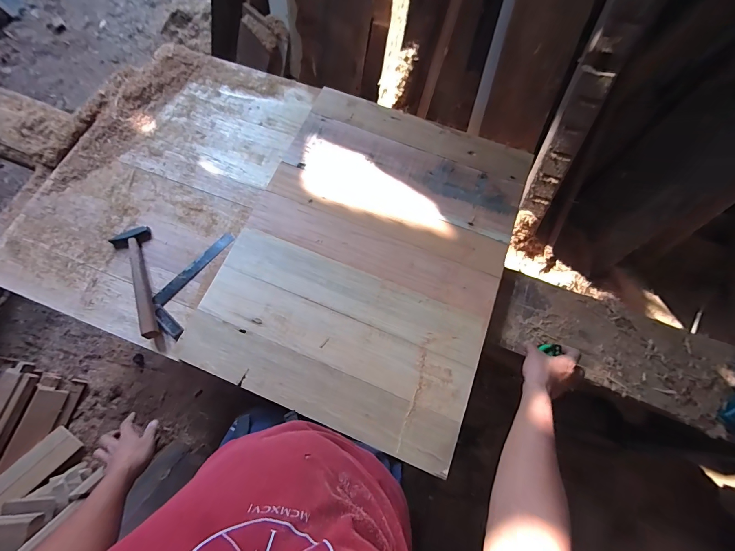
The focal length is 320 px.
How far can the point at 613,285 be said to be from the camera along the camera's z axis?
51.51 inches

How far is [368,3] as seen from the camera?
1074 millimetres

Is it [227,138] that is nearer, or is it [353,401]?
[353,401]

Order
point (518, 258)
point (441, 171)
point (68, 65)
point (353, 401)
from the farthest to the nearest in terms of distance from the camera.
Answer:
point (68, 65)
point (518, 258)
point (441, 171)
point (353, 401)

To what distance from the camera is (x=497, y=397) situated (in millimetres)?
1238

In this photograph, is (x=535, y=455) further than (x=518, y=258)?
No

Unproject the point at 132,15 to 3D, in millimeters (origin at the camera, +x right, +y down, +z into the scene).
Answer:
(-1362, -1508, 1879)

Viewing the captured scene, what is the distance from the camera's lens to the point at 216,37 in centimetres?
148.1

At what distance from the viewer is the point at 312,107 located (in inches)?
35.65

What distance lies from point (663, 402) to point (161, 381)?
5.422ft

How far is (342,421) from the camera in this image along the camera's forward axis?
647mm

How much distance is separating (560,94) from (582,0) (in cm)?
21.7

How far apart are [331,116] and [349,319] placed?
1.878 ft

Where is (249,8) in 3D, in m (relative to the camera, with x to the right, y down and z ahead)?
(-0.474, -1.070, 1.297)

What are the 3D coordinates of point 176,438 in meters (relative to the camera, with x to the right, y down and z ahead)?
(-0.752, 0.642, 1.277)

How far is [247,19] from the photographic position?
1.294 m

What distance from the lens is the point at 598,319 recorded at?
0.762m

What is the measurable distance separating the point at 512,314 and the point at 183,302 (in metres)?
0.769

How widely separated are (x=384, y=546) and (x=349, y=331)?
0.417 meters

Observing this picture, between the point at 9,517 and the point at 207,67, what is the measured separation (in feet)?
5.184

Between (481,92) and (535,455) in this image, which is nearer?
(535,455)

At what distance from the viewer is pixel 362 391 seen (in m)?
0.666

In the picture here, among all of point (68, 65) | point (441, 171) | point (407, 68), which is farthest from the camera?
point (68, 65)
